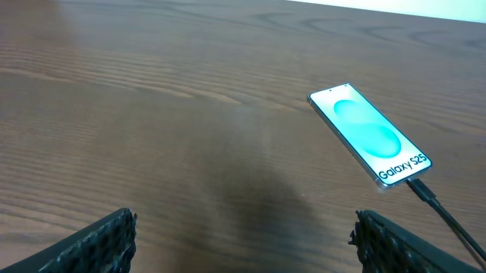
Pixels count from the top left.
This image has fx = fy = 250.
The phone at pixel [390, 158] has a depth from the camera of 260 mm.
